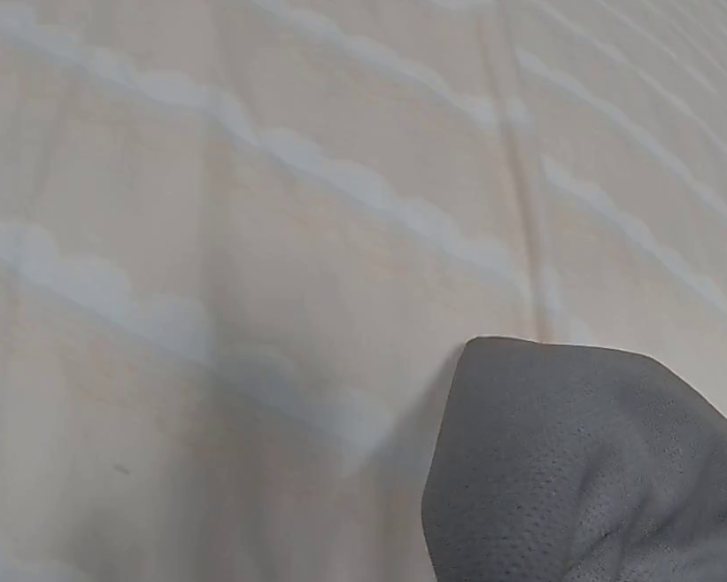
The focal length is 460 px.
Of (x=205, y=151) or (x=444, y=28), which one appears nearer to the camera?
(x=205, y=151)

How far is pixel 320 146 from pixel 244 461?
11.2 centimetres

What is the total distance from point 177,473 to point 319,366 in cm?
4.9

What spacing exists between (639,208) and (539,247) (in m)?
0.08

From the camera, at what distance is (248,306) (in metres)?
0.14

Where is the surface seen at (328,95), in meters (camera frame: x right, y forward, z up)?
(-0.016, 0.186, 0.078)

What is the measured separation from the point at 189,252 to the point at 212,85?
72 mm

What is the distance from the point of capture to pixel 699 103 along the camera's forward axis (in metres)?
0.29

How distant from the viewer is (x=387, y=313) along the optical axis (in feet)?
0.49

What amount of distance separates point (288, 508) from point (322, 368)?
0.136 feet

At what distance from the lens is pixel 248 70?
0.594 feet

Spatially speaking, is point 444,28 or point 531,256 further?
point 444,28

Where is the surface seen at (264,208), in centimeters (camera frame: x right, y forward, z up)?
(-3.3, 15.5, 2.7)

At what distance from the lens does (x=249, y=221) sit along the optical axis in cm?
15.2

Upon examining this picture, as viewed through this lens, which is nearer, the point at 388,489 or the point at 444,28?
the point at 388,489

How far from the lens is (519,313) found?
16.2cm

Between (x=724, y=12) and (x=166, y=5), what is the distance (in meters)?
0.68

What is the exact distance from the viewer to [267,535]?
0.371 ft

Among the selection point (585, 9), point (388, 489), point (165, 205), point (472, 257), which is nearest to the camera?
point (388, 489)

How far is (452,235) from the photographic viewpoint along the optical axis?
0.558 ft

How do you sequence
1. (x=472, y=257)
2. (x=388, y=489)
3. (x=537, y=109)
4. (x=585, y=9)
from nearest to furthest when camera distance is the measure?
1. (x=388, y=489)
2. (x=472, y=257)
3. (x=537, y=109)
4. (x=585, y=9)

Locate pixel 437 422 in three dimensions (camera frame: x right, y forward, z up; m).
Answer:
(0.022, 0.138, -0.041)

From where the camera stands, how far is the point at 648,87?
271 mm
